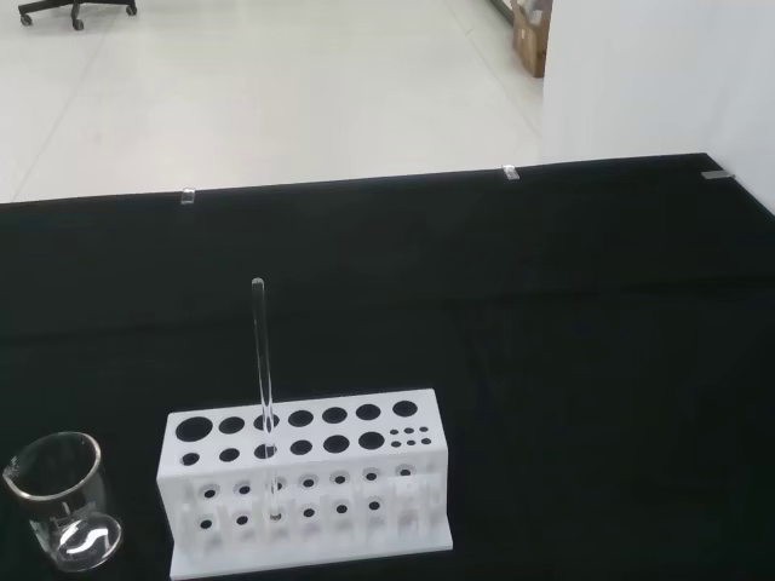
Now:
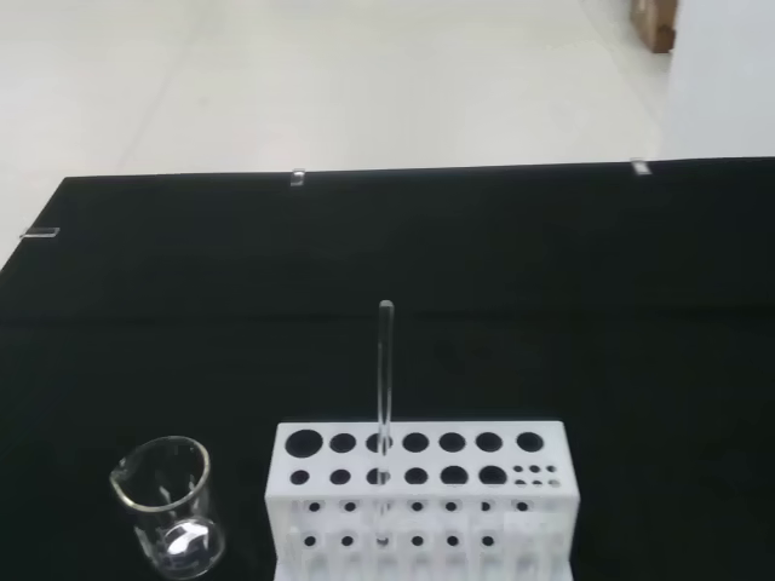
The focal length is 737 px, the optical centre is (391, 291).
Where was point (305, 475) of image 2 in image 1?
[195, 456]
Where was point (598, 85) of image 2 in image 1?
[486, 108]
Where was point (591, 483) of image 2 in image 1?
[464, 445]
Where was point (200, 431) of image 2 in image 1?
[95, 436]
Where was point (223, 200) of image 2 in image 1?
[113, 221]
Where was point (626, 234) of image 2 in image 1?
[498, 231]
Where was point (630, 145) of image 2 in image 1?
[517, 163]
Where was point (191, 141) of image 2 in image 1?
[86, 177]
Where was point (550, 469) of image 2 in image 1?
[422, 429]
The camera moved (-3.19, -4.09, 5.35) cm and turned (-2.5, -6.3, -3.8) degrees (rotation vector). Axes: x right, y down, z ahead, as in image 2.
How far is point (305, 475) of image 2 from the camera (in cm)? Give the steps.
In image 1: (195, 456)
Lens distortion: small
Without the rotation = (195, 456) rotated by (2.5, 6.3, 3.8) degrees = (272, 409)
Parallax in y = 409 - 475 = -66 px
Pixels from centre = 409 - 291 = 118 px
Depth = (focal length * move down - pixels from centre * move ahead) / parallax = (737 * (-4.09) - 118 * 5.35) / (-66) = (-3014.33 - 631.3) / (-66) = -3645.63 / (-66) = 55.2 cm
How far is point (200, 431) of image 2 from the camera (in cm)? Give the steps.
In image 1: (95, 436)
Lens distortion: small
Without the rotation = (95, 436) rotated by (2.5, 6.3, 3.8) degrees = (180, 382)
Parallax in y = 382 - 431 = -49 px
Pixels from centre = 382 - 291 = 91 px
Depth = (focal length * move down - pixels from centre * move ahead) / parallax = (737 * (-4.09) - 91 * 5.35) / (-49) = (-3014.33 - 486.85) / (-49) = -3501.18 / (-49) = 71.5 cm
